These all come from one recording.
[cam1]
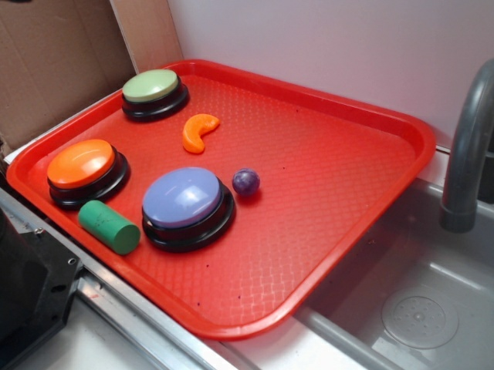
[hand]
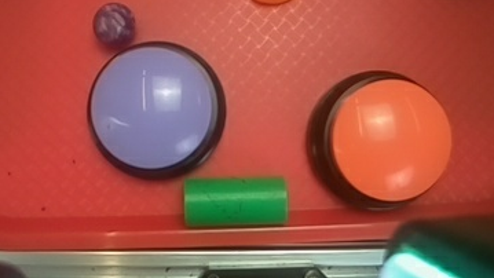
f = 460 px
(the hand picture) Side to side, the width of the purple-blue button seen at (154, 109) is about 7.9 centimeters.
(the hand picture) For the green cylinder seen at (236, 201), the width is 2.9 centimeters.
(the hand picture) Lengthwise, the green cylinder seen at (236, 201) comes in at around 6.2 centimeters.
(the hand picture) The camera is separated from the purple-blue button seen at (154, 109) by 26.5 centimeters.
